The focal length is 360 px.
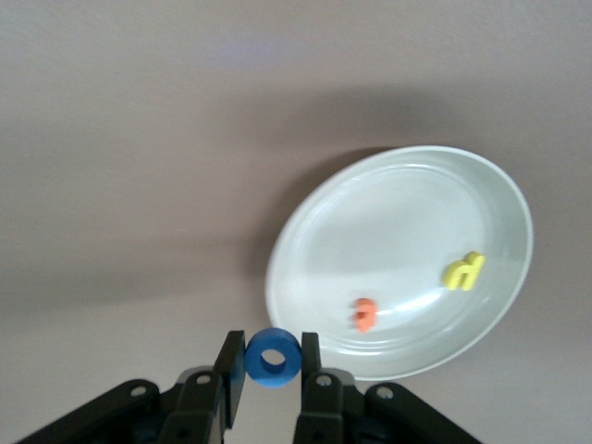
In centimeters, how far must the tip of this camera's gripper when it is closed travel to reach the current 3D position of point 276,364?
1.1

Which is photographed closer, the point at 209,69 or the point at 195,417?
the point at 195,417

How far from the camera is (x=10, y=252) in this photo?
234 mm

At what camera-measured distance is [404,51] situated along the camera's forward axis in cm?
21.7

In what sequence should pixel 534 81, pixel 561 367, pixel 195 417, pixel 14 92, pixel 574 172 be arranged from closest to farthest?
pixel 195 417
pixel 14 92
pixel 534 81
pixel 574 172
pixel 561 367

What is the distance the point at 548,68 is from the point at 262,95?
0.625ft

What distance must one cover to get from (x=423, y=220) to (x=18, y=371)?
33.0 cm

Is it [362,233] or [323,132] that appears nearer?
[323,132]

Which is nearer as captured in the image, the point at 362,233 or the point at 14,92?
the point at 14,92

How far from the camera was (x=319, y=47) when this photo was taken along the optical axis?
8.26 inches

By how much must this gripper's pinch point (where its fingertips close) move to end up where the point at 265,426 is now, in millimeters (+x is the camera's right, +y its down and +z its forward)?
(-20, 136, 178)

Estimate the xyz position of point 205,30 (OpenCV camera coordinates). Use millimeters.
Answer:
(-52, -107, 198)

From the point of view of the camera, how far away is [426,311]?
304 mm

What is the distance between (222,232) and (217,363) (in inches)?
5.10

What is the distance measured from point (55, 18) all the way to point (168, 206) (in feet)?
0.38

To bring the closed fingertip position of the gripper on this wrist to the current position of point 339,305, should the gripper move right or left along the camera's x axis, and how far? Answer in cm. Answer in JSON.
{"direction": "right", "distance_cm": 4.4}

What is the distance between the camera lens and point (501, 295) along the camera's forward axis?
0.941 ft

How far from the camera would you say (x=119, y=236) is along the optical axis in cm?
24.1

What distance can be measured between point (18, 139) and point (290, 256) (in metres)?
0.18

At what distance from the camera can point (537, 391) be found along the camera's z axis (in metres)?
0.38

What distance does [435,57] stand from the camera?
0.22 m

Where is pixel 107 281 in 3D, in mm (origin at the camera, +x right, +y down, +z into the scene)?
(-136, 41, 253)

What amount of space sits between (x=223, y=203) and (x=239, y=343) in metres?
0.12

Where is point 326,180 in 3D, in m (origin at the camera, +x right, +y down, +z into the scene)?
(0.019, -0.029, 0.245)

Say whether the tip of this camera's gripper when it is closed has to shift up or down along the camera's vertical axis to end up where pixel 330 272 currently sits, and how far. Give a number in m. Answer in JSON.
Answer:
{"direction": "up", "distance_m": 0.023}

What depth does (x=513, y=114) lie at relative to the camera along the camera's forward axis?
245 millimetres

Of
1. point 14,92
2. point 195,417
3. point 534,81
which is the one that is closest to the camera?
point 195,417
